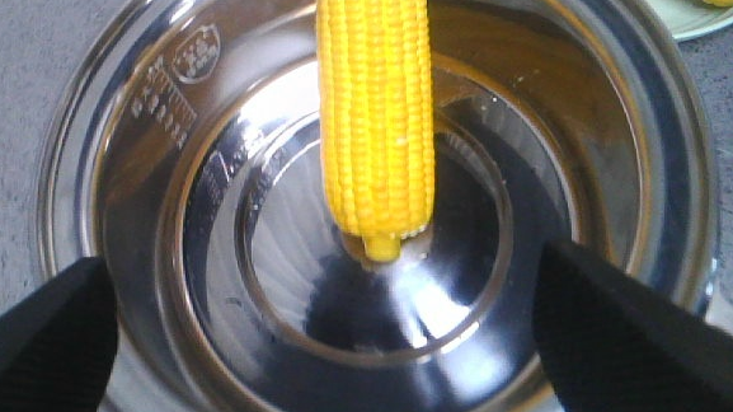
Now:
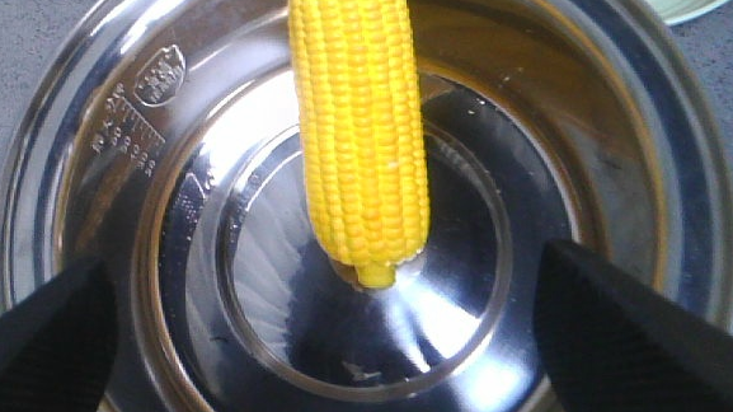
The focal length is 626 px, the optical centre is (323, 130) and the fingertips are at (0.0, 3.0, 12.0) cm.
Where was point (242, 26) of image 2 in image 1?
[274, 13]
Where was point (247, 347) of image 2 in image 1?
[258, 310]
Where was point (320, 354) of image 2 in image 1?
[326, 320]
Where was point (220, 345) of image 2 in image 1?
[233, 307]
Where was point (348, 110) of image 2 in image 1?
[364, 87]
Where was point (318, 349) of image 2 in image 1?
[324, 315]
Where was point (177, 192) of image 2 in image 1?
[204, 165]
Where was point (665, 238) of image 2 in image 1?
[647, 215]
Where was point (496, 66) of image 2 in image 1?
[510, 66]
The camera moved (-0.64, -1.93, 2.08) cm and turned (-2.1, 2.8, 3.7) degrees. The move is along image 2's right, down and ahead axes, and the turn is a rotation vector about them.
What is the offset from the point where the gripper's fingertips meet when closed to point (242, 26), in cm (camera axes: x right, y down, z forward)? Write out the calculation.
In image 1: (274, 13)
Lens distortion: small
Corrected for the turn = (274, 13) rotated by (2.1, -2.8, -3.7) degrees = (234, -7)
Disparity in y = -7 - 26 = -33 px
Pixels from centre = -7 - 130 = -137 px
Depth = (focal length * move down - pixels from centre * move ahead) / disparity = (626 * (-1.93) - (-137) * 2.08) / (-33) = (-1208.18 - (-284.96)) / (-33) = -923.22 / (-33) = 28.0 cm
Right of the camera = (x - centre x) * depth / focal length = (242 - 323) * 28.0 / 626 = -3.6 cm
Down from the camera = (y - centre y) * depth / focal length = (26 - 130) * 28.0 / 626 = -4.7 cm
Offset = (right, down, depth) - fingertips = (-3.6, -4.7, 28.0) - (0.0, 3.0, 12.0) = (-3.6, -7.7, 16.0) cm
Between the fingers? no
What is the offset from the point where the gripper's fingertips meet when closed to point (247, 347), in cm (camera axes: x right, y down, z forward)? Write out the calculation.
In image 1: (258, 310)
Lens distortion: small
Corrected for the turn = (258, 310) rotated by (2.1, -2.8, -3.7) degrees = (239, 291)
Disparity in y = 291 - 347 = -56 px
Pixels from centre = 291 - 130 = 161 px
Depth = (focal length * move down - pixels from centre * move ahead) / disparity = (626 * (-1.93) - 161 * 2.08) / (-56) = (-1208.18 - 334.88) / (-56) = -1543.06 / (-56) = 27.6 cm
Right of the camera = (x - centre x) * depth / focal length = (247 - 323) * 27.6 / 626 = -3.4 cm
Down from the camera = (y - centre y) * depth / focal length = (347 - 130) * 27.6 / 626 = 9.6 cm
Offset = (right, down, depth) - fingertips = (-3.4, 9.6, 27.6) - (0.0, 3.0, 12.0) = (-3.4, 6.6, 15.6) cm
Between the fingers? no
